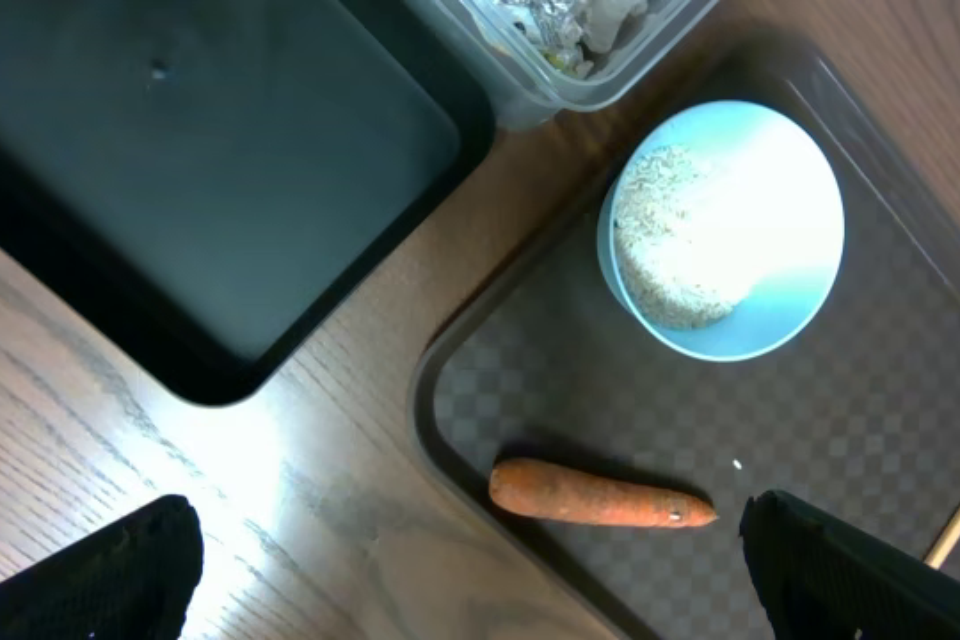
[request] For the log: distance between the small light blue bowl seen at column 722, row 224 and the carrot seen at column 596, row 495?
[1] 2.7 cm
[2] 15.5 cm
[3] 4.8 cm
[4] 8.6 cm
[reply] [2]
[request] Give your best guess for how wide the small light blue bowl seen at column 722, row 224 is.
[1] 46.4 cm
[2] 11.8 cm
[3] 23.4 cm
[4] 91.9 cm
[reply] [2]
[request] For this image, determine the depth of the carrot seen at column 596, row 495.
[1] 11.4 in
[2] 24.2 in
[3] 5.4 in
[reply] [1]
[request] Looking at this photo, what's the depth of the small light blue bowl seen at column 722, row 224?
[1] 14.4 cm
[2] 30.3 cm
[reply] [2]
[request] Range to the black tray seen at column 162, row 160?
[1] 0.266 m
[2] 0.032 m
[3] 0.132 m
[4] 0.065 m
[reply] [1]
